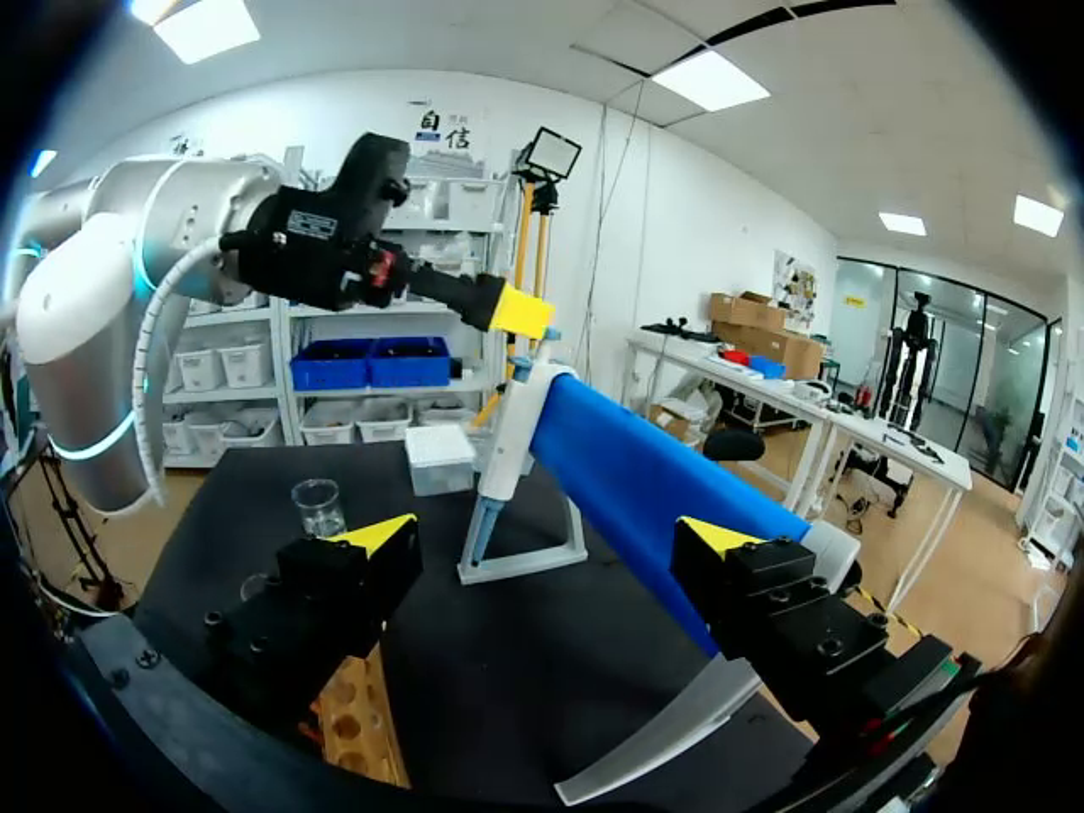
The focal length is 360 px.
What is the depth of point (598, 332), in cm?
272.4
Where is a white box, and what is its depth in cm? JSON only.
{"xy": [437, 449], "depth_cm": 56.0}
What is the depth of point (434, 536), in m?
0.45
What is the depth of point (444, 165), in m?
1.87
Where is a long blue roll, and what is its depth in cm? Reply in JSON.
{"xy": [622, 470], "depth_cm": 19.0}
